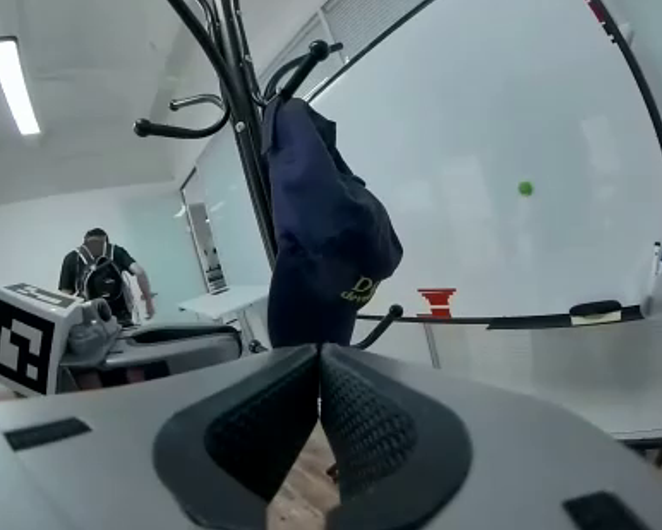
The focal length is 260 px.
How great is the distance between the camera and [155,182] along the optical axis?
3065 millimetres

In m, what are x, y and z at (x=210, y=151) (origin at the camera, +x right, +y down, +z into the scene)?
(-1.244, -1.133, 2.328)

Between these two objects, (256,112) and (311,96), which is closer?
(256,112)

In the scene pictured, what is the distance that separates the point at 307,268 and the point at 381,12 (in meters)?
1.343

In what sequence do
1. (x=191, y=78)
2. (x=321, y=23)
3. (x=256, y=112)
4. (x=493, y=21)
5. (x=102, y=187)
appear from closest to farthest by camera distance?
(x=256, y=112) < (x=493, y=21) < (x=321, y=23) < (x=191, y=78) < (x=102, y=187)

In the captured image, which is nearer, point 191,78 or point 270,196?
point 270,196

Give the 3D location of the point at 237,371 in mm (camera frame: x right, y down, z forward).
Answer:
(-32, 38, 87)

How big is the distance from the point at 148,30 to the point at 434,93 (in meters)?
2.830

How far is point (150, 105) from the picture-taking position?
252.8 cm

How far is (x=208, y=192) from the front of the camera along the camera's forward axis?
2588mm

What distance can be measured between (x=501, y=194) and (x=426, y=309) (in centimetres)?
40.5

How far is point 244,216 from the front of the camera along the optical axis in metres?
2.122

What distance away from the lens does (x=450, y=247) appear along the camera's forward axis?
0.674m

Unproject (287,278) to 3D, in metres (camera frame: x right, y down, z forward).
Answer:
(-0.035, 0.011, 0.210)

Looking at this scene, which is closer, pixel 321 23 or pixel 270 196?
pixel 270 196

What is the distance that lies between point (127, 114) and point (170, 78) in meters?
0.880

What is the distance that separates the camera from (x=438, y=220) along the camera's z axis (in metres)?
0.675

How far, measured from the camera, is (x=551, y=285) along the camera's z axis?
19.91 inches

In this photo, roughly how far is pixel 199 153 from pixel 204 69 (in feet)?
2.998

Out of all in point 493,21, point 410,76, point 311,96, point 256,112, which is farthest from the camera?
point 311,96

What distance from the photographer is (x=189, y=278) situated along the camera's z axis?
3291mm

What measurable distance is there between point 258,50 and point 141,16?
4.524 ft

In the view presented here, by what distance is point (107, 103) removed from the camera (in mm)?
2162
